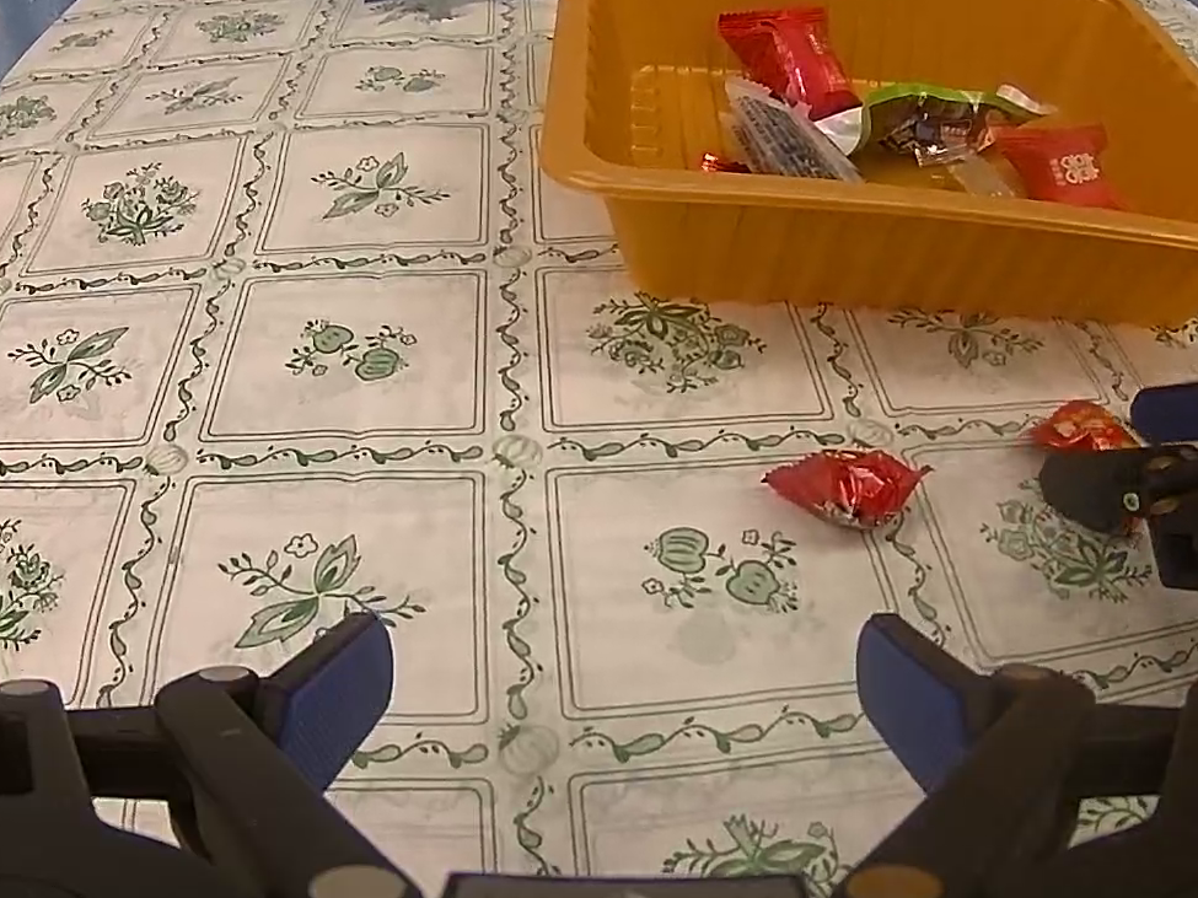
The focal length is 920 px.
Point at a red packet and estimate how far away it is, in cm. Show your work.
Position in the image: (858, 489)
Opposite edges: (792, 463), (905, 504)
Size in the image = √((905 − 792)² + (504 − 463)²) = 120 px
Physical size ≈ 3.1 cm
Depth = focal length × physical size / size in the image = 920 × 3.1 / 120 = 23.8 cm
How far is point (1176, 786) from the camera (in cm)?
6.7
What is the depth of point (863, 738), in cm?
19.4
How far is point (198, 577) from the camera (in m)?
0.212
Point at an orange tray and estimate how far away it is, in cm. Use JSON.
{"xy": [892, 246], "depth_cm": 26.3}
